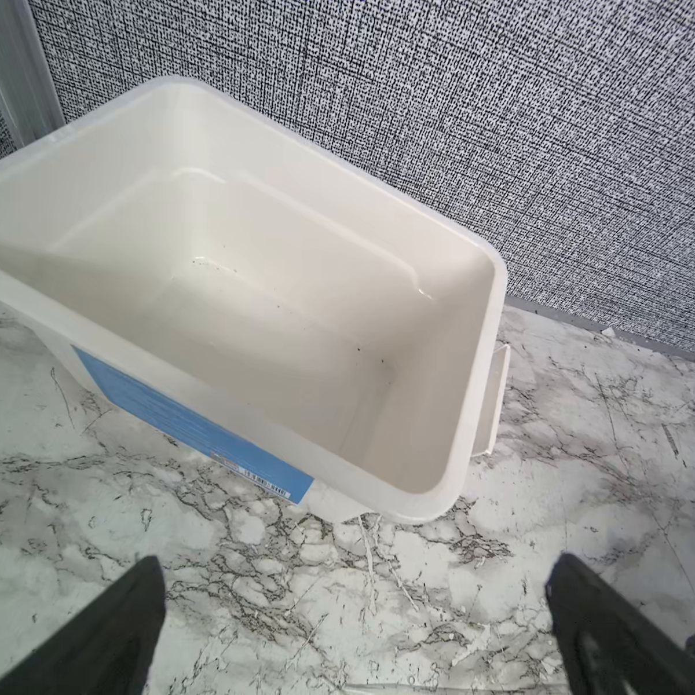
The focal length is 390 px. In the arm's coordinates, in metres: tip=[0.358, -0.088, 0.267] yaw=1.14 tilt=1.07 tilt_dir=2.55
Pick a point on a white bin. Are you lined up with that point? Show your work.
White bin: pixel (239, 288)
Where the gripper would land if lowered vertically: (256, 615)
Offset right in the picture ~ -0.059 m
Offset up in the picture ~ 0.300 m
Picture right, in the arm's axes = (cos(yaw), sin(yaw)) = (cos(1.14), sin(1.14)) = (0.418, 0.909)
Picture up, in the arm's axes = (-sin(yaw), cos(yaw)) = (-0.909, 0.418)
Move = offset right * picture right + offset up * picture up = -0.059 * (0.418, 0.909) + 0.300 * (-0.909, 0.418) = (-0.297, 0.072) m
Target = tip + move = (0.358, -0.088) + (-0.297, 0.072) = (0.061, -0.016) m
Distance to move = sqrt((-0.297)**2 + 0.072**2) = 0.306 m
Lined up (within 0.02 m)? 0.306 >= 0.02, so no
